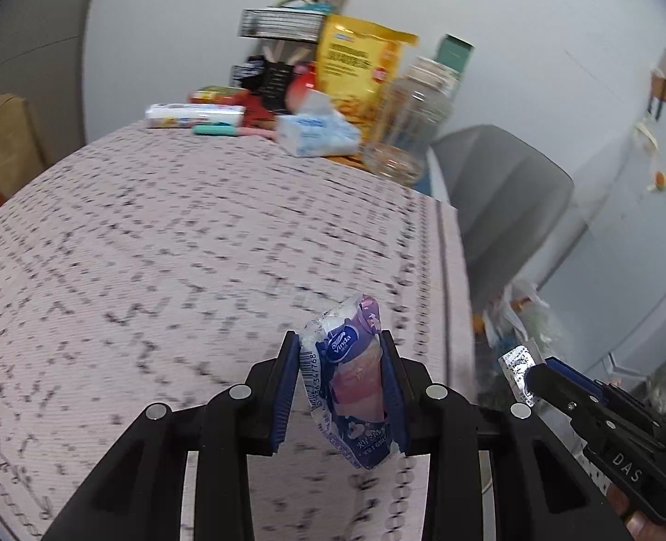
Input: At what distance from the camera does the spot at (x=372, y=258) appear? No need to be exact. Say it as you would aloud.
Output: Thirty-two centimetres.
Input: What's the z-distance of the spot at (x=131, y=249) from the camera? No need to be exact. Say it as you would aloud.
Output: Twenty-three centimetres.
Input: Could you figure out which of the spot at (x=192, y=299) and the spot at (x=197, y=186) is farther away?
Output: The spot at (x=197, y=186).
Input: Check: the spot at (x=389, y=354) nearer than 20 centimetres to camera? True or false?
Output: True.
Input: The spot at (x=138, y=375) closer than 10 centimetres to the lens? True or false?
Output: False.
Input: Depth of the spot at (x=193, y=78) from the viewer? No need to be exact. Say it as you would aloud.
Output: Eighty-four centimetres.
